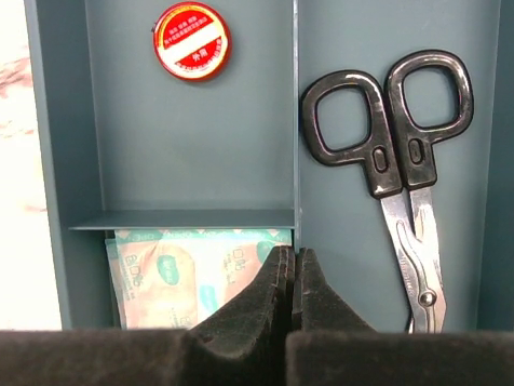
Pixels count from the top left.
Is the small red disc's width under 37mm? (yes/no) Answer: yes
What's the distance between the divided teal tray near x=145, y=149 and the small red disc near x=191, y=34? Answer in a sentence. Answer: They're about 45mm apart.
